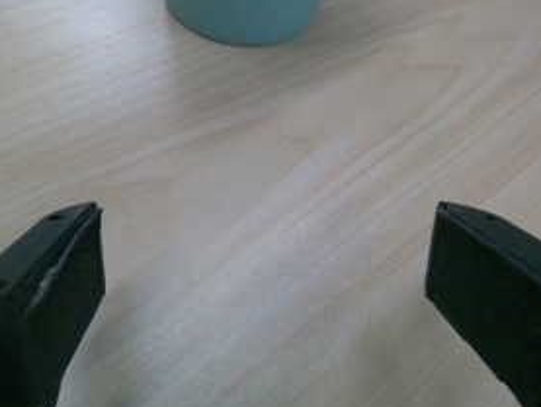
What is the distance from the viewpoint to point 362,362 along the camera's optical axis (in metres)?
0.119

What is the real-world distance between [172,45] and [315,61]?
59mm

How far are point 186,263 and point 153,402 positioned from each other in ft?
0.124

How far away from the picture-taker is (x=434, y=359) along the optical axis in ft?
0.404

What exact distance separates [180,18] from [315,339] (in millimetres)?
136

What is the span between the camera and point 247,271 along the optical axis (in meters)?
0.126

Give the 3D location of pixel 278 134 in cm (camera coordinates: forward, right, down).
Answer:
(15.4, 0.2, -2.5)

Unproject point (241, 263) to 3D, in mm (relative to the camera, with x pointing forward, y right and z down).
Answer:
(127, -9, 18)

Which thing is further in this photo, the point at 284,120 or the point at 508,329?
the point at 284,120

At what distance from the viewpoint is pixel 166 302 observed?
0.382 ft

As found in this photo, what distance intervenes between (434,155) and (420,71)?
0.044m

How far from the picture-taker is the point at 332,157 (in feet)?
0.501

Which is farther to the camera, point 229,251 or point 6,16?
point 6,16

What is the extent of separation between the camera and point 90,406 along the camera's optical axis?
101 mm

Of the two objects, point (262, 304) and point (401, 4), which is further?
point (401, 4)

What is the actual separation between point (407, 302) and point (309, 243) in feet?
0.108

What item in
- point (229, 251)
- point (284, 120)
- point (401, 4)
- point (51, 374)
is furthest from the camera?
point (401, 4)

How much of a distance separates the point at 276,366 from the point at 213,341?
18 millimetres

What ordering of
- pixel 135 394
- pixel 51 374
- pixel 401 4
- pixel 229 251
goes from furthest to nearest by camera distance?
pixel 401 4, pixel 229 251, pixel 135 394, pixel 51 374

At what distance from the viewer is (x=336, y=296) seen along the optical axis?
0.127m

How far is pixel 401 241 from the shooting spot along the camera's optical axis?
140mm

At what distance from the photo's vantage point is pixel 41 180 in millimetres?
128

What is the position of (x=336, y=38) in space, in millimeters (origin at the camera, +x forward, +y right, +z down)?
(186, 28, -71)
